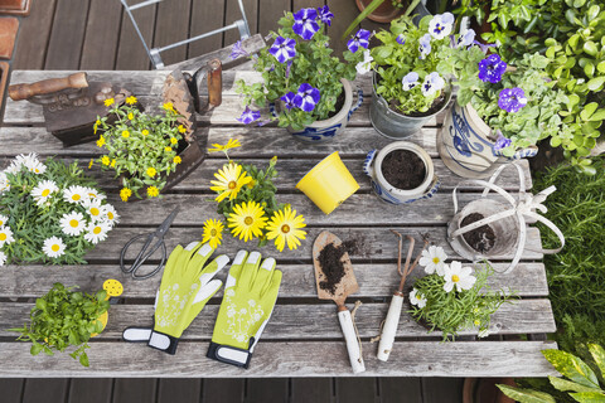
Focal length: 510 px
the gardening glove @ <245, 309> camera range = 99.8 centimetres
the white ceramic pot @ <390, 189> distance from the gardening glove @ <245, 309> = 36.5 centimetres
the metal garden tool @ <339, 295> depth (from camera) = 100.3 centimetres
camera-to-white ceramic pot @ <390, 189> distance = 95.9 centimetres
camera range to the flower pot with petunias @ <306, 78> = 92.8 centimetres
